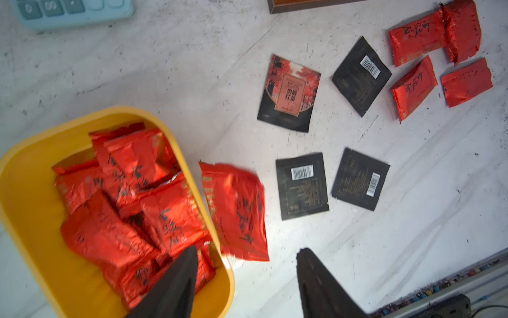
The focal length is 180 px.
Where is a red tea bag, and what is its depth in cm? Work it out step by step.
Position in the image: (418, 38)
Endpoints: (411, 22), (424, 53)
Span in pixels = √((424 − 411)² + (53 − 22)²) = 34 px
Actual span ≈ 5.1 cm
Depth = focal length × actual span / span in pixels = 180 × 5.1 / 34 = 27.0 cm
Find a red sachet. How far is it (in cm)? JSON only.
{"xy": [415, 85], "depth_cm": 29.0}
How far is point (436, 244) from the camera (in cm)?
34.0
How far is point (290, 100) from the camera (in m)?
0.261
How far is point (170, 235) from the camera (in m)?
0.205
